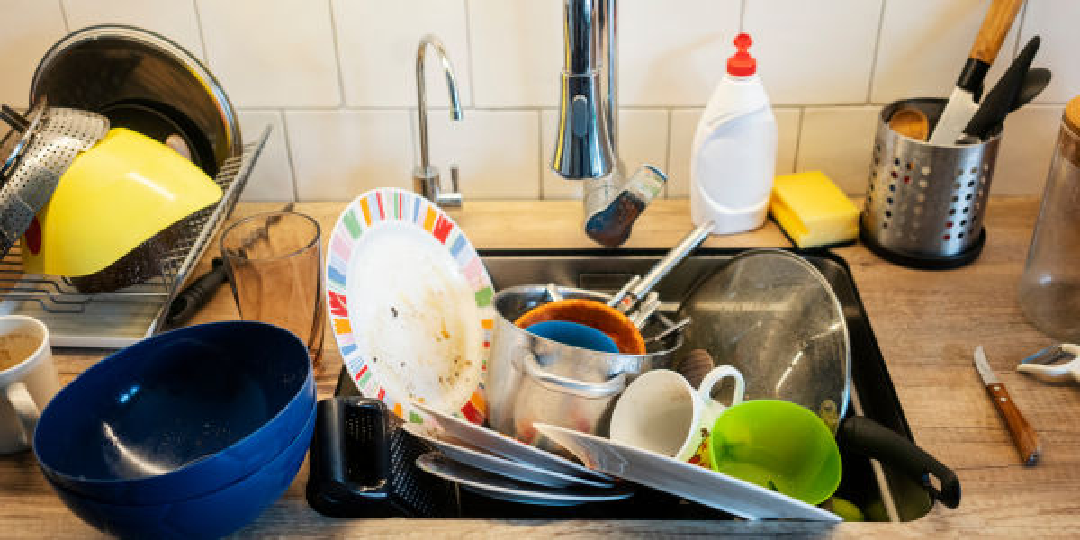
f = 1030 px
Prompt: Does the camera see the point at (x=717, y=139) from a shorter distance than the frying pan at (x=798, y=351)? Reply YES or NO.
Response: NO

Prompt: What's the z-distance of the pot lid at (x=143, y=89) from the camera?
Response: 115.0 cm

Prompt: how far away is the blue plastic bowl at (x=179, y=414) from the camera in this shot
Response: 87.3 cm

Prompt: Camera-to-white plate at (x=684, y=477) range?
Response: 78.1 cm

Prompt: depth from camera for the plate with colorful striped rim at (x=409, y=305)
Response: 103.2 cm

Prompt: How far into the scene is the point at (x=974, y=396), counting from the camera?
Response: 93.2 cm

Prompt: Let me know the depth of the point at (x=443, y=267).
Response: 106.7 cm

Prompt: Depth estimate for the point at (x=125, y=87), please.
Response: 114.8 cm

